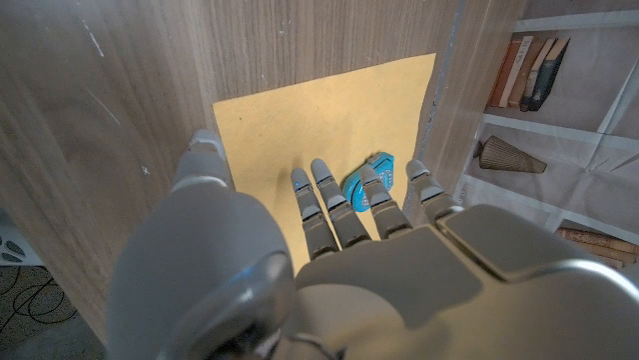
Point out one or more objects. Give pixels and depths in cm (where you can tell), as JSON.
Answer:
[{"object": "phone", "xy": [358, 194]}, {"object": "sheet", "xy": [299, 119], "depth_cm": 21.3}]

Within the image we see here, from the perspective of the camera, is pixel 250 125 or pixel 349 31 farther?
pixel 349 31

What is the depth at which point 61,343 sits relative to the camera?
842 millimetres

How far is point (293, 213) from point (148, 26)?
0.187 meters

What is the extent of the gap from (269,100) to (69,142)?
0.407 ft

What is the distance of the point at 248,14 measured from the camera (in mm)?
153

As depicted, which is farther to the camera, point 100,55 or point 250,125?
point 250,125

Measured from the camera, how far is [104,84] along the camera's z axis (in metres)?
0.122

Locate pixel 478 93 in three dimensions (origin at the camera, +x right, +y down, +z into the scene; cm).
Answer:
(34.6, -17.9, 47.0)

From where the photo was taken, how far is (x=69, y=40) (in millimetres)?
109

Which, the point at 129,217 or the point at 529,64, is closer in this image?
the point at 129,217

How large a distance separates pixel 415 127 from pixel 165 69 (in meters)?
0.336

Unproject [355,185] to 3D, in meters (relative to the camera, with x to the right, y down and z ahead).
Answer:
(0.051, 0.000, 0.278)

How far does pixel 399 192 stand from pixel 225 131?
33.2cm

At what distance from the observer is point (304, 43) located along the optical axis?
0.186 m

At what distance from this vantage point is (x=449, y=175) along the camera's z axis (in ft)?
1.819

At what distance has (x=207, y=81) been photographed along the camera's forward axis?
15.3 cm

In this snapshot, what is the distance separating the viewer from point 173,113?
0.485ft
